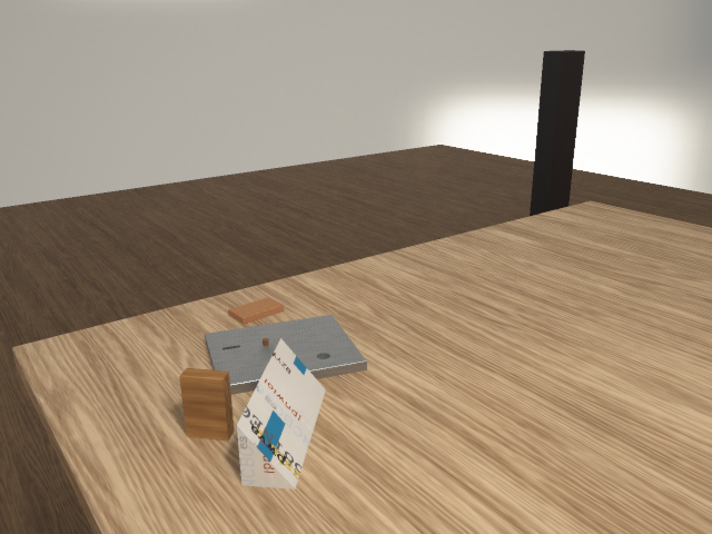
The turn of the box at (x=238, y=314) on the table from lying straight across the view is 41°.
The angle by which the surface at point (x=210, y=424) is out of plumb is 0°.
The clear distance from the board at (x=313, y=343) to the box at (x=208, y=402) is 5.7 cm.
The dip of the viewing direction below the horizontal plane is 20°.
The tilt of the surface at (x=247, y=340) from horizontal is 0°.
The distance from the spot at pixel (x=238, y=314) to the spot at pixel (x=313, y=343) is 13.6 cm.
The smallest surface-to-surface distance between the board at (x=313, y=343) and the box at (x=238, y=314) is 3.3 cm.
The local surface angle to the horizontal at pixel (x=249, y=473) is 90°.
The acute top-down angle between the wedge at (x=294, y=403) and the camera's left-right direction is 83°.
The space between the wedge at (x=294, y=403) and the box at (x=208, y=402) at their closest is 2.9 cm.
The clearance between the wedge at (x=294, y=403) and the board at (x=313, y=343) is 0.5 cm.
